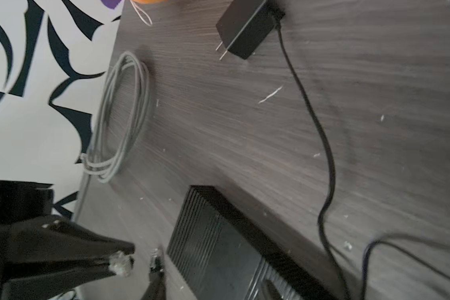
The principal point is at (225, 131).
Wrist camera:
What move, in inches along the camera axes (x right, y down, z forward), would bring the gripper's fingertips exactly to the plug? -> [-2.5, 1.3, 3.9]
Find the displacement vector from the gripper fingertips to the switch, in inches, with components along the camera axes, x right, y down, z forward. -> [0.2, 1.3, 4.0]
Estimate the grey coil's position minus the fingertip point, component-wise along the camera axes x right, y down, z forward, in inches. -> [-6.1, -3.6, 14.3]
